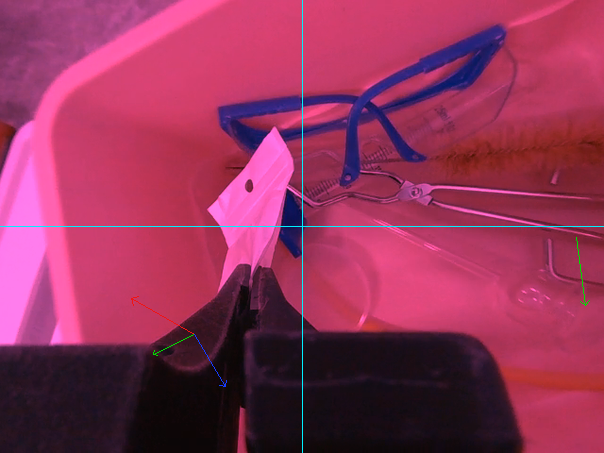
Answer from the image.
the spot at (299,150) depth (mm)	259
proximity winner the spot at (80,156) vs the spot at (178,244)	spot at (80,156)
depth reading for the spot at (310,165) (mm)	262
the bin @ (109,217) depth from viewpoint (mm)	181
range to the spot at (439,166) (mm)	240
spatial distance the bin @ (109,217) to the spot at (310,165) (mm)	128
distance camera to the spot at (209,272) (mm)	246
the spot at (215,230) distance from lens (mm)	258
